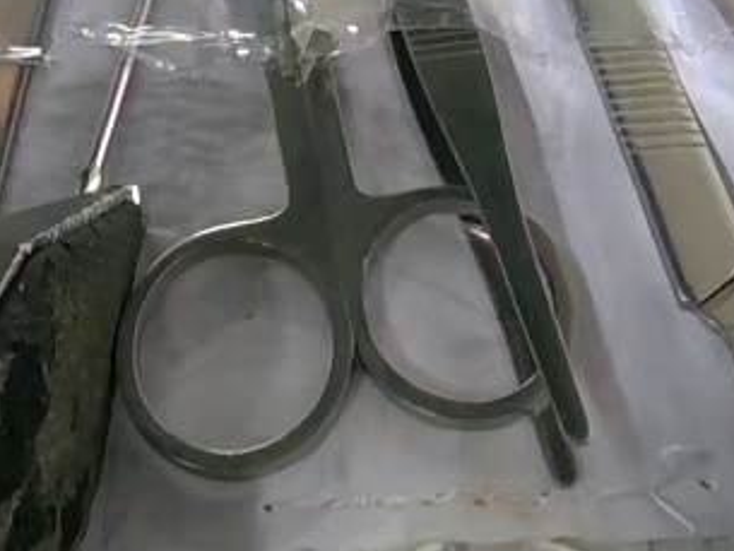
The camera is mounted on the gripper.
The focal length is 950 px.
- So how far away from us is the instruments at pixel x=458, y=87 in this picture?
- 11.2 cm
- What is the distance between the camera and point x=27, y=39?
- 11.9 cm
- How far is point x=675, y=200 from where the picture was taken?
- 10.5 cm
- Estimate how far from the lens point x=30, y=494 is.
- 7.2 cm
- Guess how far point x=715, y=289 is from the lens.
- 9.9 cm
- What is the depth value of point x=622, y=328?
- 10.0 cm
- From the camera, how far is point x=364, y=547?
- 8.9 cm
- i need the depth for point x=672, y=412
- 9.5 cm
